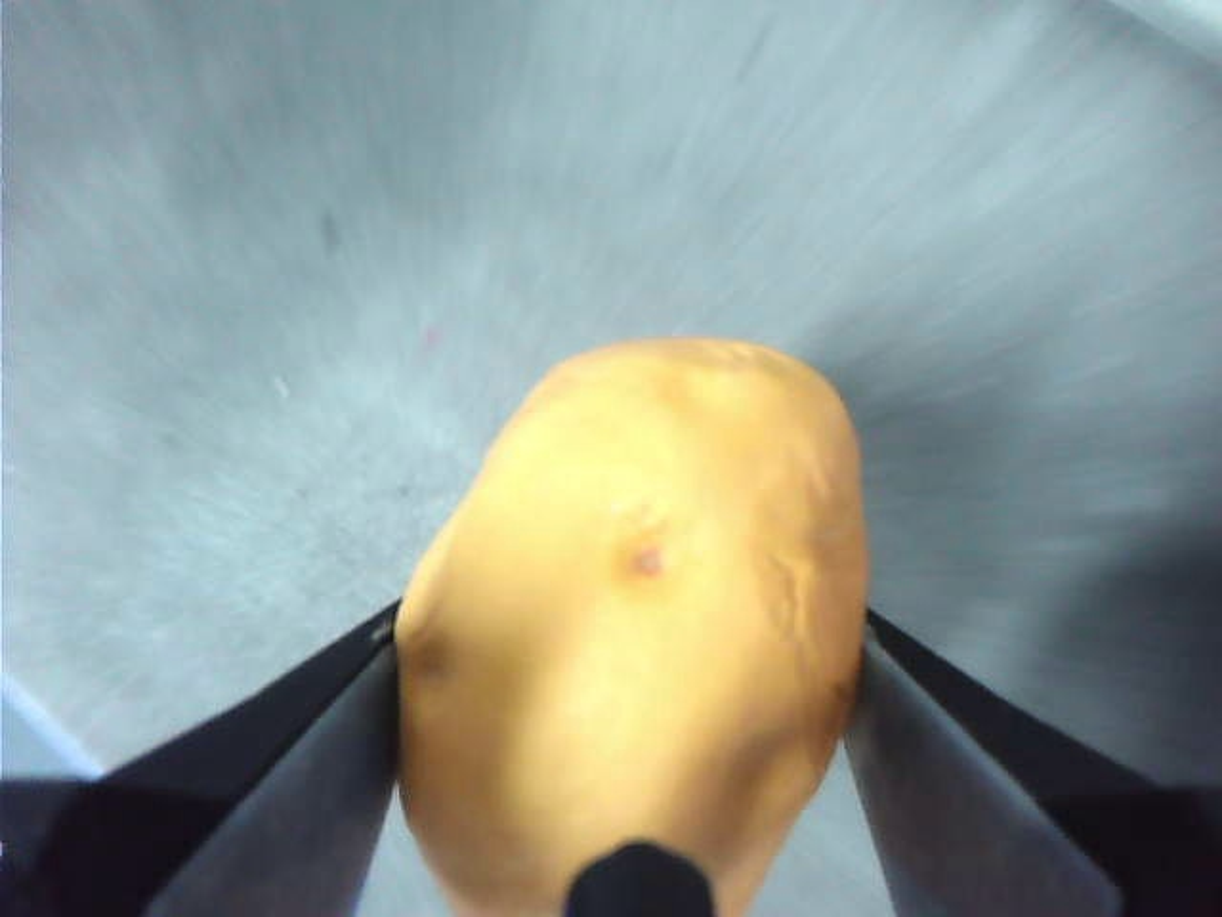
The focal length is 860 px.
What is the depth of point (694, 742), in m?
0.089
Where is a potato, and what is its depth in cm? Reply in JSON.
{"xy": [634, 610], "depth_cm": 9.4}
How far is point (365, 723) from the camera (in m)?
0.105
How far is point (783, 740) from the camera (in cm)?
9.5
